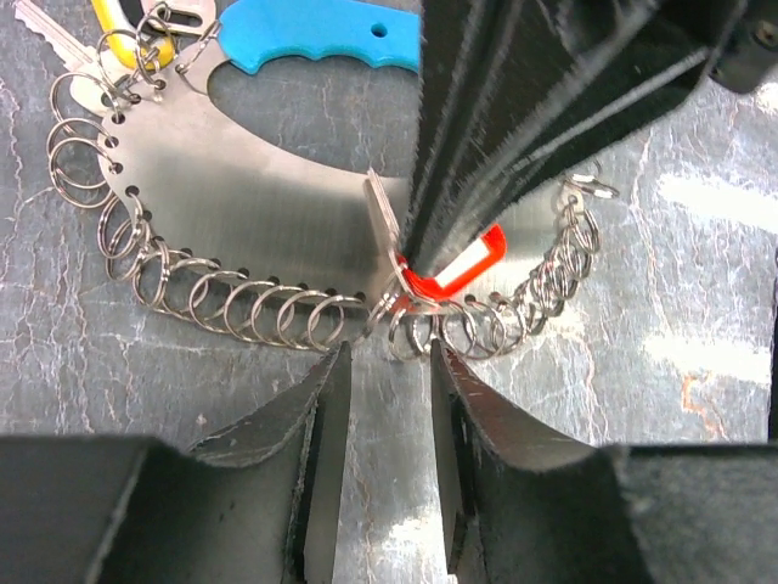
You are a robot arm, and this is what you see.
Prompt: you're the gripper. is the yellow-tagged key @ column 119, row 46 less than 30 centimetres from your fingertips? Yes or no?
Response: Yes.

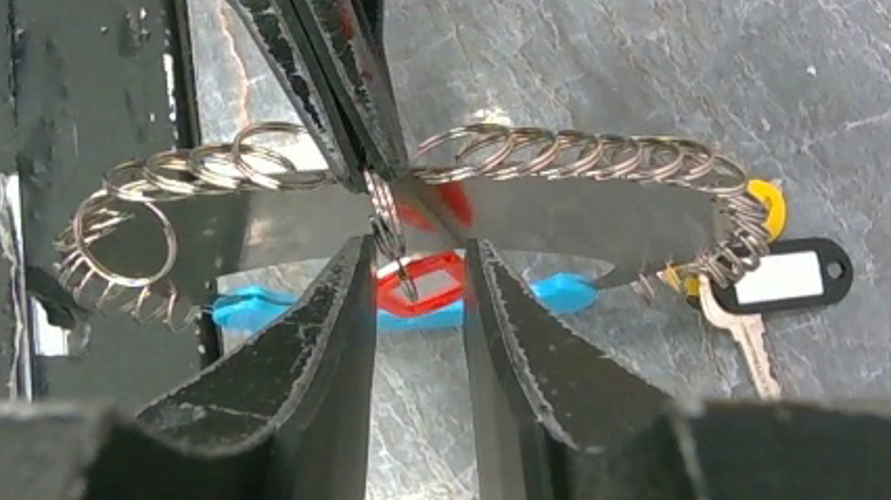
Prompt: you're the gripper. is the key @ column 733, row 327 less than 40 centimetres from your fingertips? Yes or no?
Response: Yes.

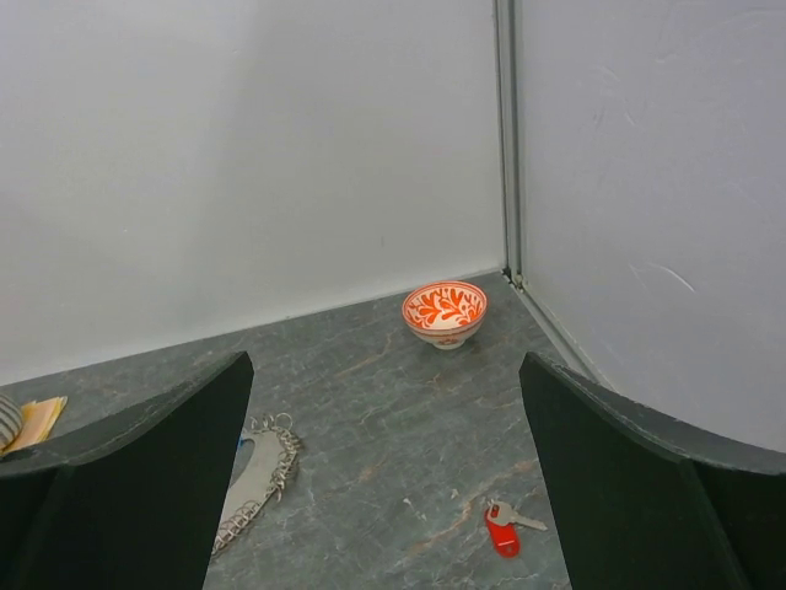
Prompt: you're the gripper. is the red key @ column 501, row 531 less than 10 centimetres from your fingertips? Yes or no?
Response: No.

